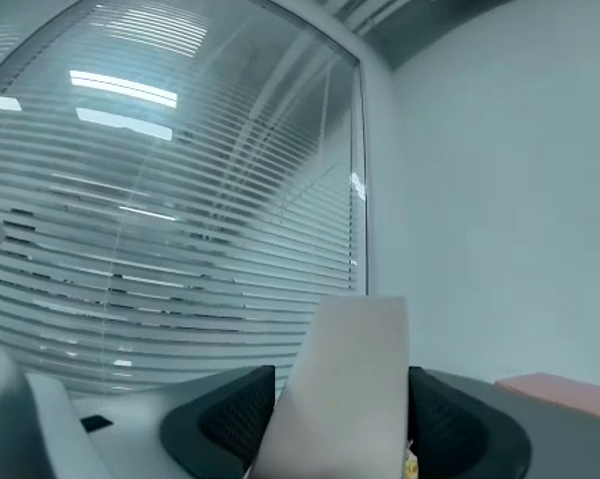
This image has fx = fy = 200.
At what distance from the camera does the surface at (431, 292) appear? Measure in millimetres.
Its depth is about 585 millimetres.
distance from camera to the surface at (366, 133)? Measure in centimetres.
72.2 centimetres, roughly.
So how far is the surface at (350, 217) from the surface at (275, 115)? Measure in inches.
About 14.5 inches, straight-line.
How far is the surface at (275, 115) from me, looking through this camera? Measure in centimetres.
Somewhere near 55.2 centimetres.
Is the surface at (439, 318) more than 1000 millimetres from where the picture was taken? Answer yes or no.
no
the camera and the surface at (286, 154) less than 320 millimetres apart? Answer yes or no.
no
